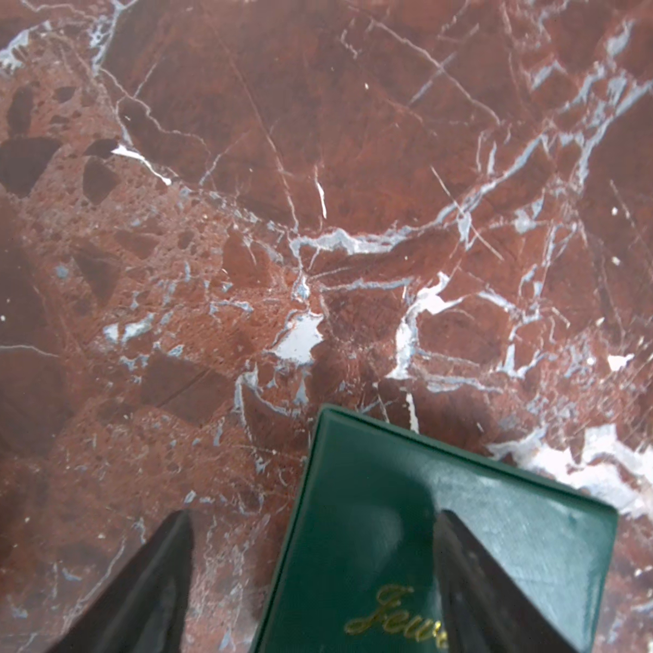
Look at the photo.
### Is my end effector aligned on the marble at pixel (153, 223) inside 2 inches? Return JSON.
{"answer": false}

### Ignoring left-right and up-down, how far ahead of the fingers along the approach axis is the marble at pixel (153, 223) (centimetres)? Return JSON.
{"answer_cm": 8}

